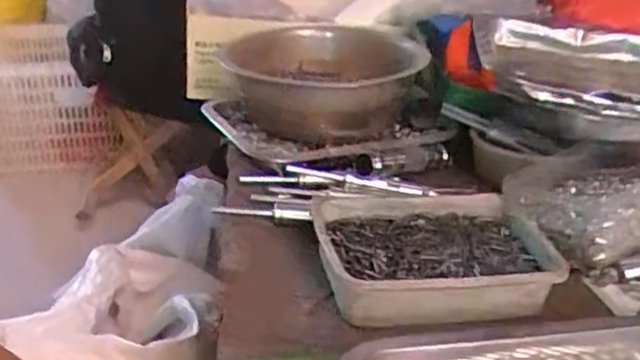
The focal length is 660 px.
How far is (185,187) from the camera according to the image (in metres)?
1.10

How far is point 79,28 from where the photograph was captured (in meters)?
1.44

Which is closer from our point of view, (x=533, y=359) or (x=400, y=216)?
(x=533, y=359)

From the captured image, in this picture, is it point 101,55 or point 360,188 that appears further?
point 101,55

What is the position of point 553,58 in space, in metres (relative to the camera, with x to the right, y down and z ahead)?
(0.248, -0.130, 0.700)

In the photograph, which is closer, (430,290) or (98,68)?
(430,290)

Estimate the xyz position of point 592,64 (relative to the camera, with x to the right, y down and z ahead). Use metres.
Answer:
(0.286, -0.122, 0.690)

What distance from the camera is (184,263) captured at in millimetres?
1106

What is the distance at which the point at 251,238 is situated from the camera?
0.56 meters

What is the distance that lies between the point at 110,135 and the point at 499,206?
4.504 ft

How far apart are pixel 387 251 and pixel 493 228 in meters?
0.09

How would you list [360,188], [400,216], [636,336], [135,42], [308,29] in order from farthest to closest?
[135,42], [308,29], [360,188], [400,216], [636,336]

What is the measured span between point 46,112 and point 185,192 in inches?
34.81

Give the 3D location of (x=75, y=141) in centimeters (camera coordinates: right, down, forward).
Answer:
(-66.3, -10.3, 177.9)

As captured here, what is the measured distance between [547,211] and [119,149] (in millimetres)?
1366

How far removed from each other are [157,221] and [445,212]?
736 mm

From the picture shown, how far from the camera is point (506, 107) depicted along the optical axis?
0.65 metres

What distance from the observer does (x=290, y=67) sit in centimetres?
84.0

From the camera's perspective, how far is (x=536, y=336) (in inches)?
16.42

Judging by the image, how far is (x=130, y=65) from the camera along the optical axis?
134.2 centimetres

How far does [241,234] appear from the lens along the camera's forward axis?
22.25 inches

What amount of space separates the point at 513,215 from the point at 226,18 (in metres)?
0.44

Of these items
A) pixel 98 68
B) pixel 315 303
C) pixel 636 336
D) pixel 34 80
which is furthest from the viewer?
pixel 34 80
